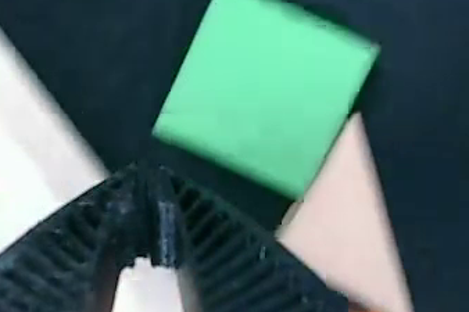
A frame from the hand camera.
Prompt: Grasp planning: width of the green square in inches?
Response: about 1.4 in

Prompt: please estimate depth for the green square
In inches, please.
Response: about 5.1 in

